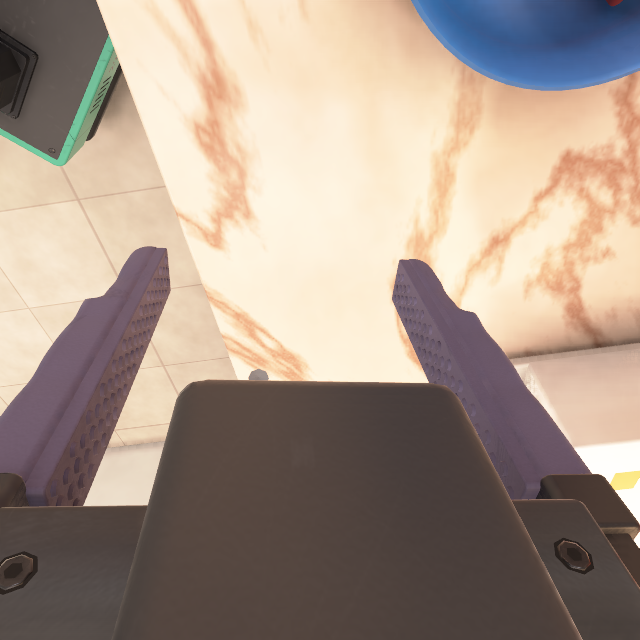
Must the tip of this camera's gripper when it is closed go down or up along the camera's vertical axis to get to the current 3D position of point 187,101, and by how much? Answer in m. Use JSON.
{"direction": "up", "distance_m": 0.072}

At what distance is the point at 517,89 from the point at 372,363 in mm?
165

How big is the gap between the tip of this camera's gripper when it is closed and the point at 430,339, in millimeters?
60

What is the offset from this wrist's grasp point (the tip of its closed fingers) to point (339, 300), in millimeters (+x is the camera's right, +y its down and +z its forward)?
(23, 5, 91)

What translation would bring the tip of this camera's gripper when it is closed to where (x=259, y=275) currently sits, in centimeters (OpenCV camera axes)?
(-1.9, -0.7, 7.8)

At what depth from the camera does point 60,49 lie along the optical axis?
2.433 feet

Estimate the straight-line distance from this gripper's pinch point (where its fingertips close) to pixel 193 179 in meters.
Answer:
0.08

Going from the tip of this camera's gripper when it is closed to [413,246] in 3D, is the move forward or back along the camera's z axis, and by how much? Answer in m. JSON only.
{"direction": "forward", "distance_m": 0.070}

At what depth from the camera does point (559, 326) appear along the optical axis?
278 millimetres

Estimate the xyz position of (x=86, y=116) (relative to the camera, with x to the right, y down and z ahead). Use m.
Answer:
(-0.409, -0.356, 0.815)

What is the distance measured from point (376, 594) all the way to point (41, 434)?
7.3 centimetres

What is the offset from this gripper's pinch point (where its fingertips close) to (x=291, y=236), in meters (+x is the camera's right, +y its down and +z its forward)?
(-0.002, -0.025, 0.063)

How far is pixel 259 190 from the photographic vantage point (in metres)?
0.21

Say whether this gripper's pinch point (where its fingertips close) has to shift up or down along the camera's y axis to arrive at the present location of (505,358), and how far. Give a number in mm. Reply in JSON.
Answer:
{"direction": "down", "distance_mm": 26}

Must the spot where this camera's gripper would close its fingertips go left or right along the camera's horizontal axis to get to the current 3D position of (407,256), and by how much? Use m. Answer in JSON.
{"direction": "right", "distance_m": 0.058}

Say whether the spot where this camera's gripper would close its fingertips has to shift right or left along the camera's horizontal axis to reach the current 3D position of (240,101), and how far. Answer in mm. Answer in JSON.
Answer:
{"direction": "left", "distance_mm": 20}

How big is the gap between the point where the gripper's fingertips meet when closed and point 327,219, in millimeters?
69

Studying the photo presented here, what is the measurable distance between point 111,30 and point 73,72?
739 mm

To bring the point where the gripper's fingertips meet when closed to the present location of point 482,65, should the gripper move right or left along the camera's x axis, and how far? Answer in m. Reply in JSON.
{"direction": "right", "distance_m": 0.063}

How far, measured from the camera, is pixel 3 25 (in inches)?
28.26
